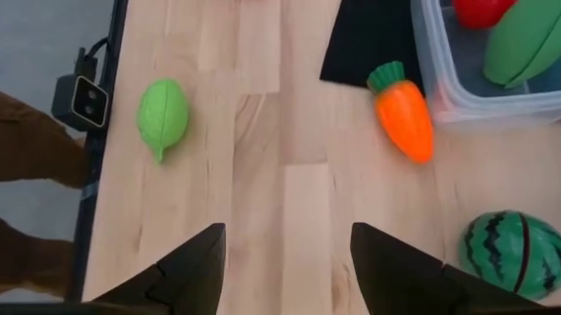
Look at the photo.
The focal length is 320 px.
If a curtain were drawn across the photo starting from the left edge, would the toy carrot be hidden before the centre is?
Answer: no
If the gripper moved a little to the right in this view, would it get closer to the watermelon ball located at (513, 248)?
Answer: yes
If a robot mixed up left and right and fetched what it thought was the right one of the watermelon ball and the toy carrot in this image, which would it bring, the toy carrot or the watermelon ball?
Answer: the toy carrot
